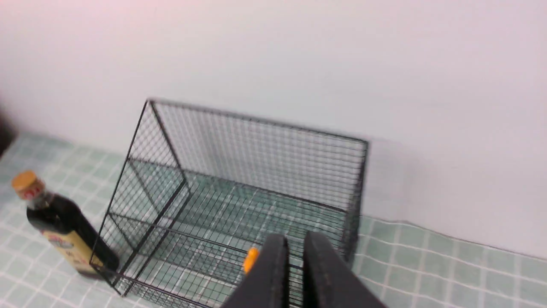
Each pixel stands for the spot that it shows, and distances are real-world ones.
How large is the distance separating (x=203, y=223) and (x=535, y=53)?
59.0 centimetres

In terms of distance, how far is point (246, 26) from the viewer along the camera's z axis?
50.1 cm

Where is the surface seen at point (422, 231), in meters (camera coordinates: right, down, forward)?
(0.246, 0.123, 0.679)

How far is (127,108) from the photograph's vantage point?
2.485ft

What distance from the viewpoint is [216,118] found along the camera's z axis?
669mm

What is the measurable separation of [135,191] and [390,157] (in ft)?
1.75

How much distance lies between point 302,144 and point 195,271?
297 millimetres

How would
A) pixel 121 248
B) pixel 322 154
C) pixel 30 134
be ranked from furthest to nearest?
pixel 30 134, pixel 121 248, pixel 322 154

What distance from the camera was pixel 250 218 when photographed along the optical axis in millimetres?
744

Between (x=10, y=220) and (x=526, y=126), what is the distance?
0.96m

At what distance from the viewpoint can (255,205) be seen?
30.03 inches

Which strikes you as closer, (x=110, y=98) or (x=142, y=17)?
(x=142, y=17)

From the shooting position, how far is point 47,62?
29.22 inches

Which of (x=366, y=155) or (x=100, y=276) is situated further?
(x=100, y=276)

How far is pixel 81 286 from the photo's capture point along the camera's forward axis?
2.347ft

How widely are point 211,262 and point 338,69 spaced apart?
41.1cm

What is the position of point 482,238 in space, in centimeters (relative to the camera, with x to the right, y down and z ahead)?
(33.5, 12.9, 65.2)

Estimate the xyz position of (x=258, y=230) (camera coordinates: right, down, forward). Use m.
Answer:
(-0.043, 0.130, 0.724)

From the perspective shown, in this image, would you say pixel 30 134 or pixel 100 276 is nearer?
pixel 100 276

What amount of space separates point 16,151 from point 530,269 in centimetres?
115.3

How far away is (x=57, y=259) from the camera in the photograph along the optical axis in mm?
761

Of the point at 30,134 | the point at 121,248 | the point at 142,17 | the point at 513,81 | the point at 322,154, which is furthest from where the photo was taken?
the point at 30,134

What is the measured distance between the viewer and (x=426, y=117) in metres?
0.51
